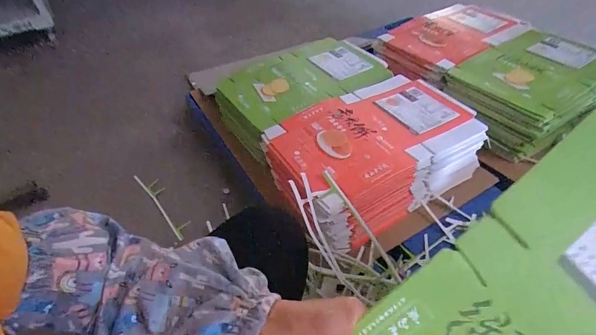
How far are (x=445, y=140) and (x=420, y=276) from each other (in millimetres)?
529

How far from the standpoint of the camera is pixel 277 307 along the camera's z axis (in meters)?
0.295

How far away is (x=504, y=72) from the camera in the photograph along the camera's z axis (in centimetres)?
95.3

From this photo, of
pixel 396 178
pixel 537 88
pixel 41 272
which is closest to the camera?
pixel 41 272

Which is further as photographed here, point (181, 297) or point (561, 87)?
point (561, 87)

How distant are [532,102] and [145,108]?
1.430 m

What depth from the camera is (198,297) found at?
32.3 cm

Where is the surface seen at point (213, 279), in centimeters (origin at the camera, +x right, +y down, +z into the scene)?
(-8.0, 10.6, 31.7)

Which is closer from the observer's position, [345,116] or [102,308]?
[102,308]

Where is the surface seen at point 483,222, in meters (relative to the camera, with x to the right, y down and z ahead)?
(0.164, 0.049, 0.296)

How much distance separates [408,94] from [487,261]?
0.685 meters

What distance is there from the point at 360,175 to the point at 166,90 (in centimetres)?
108.7

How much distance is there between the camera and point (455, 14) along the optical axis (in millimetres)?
1202

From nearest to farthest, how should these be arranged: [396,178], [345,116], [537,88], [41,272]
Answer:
[41,272]
[396,178]
[345,116]
[537,88]

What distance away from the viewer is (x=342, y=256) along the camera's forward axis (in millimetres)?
685

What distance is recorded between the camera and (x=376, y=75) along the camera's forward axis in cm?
102.4

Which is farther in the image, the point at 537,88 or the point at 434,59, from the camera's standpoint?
the point at 434,59

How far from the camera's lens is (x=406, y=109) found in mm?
830

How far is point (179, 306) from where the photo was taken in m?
0.324

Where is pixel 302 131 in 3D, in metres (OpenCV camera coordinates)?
(0.011, -0.086, 0.809)

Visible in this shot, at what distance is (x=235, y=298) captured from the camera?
0.302 meters

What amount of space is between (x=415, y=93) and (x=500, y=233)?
2.209 feet

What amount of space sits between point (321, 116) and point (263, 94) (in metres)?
0.223
